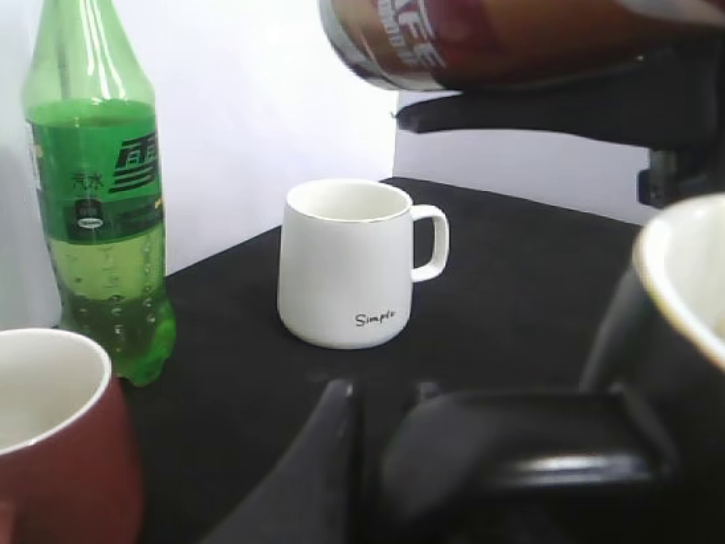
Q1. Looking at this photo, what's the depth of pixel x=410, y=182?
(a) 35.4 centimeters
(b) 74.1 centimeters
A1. b

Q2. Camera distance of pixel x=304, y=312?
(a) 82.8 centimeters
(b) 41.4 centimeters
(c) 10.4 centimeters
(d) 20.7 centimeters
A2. b

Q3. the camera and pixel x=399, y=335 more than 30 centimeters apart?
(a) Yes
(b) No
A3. a

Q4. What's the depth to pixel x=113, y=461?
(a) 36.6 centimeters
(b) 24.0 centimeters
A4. b

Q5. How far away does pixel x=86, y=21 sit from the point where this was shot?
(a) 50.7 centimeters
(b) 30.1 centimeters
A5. b

